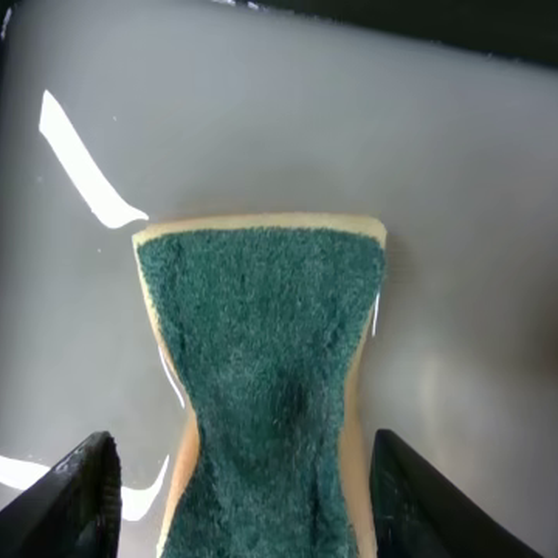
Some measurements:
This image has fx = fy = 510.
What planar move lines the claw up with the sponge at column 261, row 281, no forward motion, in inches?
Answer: 0.2 in right, 1.0 in up
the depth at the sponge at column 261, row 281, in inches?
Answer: ~4.1 in
